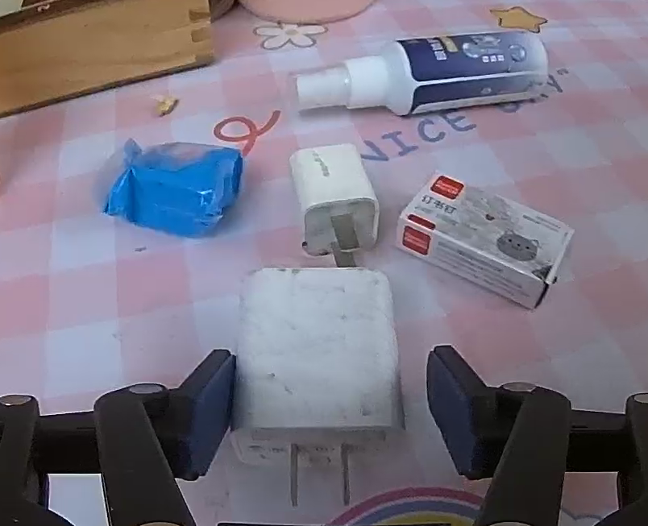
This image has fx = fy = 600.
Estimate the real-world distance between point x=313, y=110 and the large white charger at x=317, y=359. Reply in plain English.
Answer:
Approximately 6.2 inches.
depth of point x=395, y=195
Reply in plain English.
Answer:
About 9.2 inches.
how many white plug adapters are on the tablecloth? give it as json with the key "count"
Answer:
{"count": 2}
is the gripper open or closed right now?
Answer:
the gripper is open, with a wide gap between its two jaws.
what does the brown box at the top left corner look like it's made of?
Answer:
light brown wood
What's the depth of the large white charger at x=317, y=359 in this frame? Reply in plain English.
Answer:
5.6 inches, roughly.
